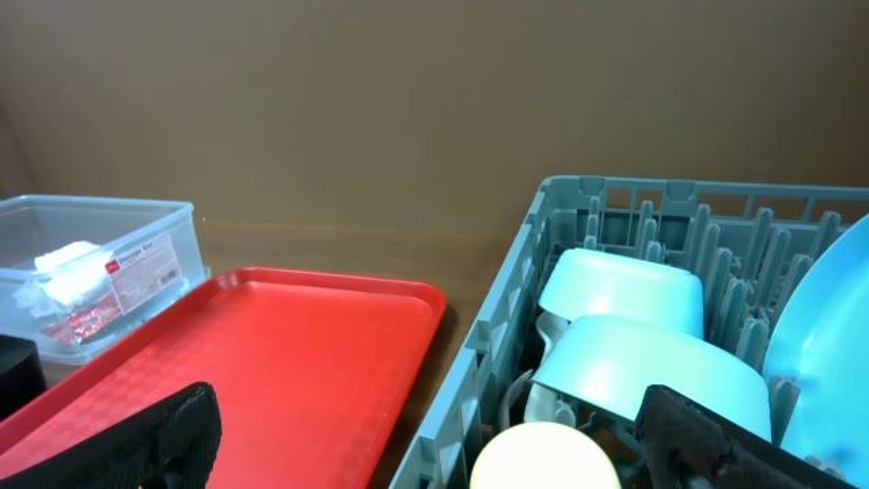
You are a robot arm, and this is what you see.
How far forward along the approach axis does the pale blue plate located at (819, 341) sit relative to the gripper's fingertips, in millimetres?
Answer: Moving straight along its axis, the tool tip reaches the level of the pale blue plate located at (819, 341) after 154 millimetres.
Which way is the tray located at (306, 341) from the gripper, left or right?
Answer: Relative to the gripper, the tray located at (306, 341) is on the left.
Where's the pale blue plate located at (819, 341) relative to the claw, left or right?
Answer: From the hand's current position, the pale blue plate located at (819, 341) is to the right.
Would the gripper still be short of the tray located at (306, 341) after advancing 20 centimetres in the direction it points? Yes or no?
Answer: yes
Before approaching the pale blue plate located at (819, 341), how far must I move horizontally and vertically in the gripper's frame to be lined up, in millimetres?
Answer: To line the gripper up with the pale blue plate located at (819, 341) in its own frame, it should move 244 millimetres right and 99 millimetres down.
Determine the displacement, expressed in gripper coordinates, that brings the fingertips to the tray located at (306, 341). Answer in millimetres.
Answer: Using the gripper's own axes, the move from the fingertips to the tray located at (306, 341) is 124 millimetres left, 196 millimetres down and 280 millimetres forward.
